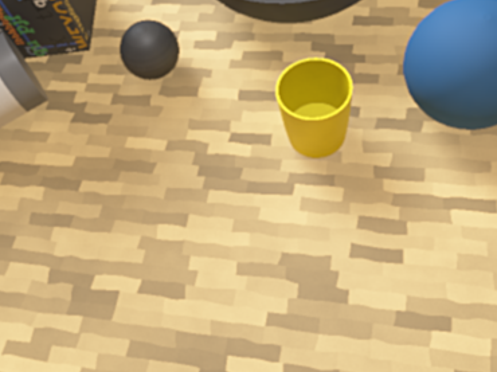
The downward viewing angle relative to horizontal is 62°.
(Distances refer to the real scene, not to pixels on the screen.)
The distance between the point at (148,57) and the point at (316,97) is 11 centimeters.
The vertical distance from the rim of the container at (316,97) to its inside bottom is 4 centimeters.
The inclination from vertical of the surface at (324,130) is 3°.
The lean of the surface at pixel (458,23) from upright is 68°.
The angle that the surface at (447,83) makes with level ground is 62°.
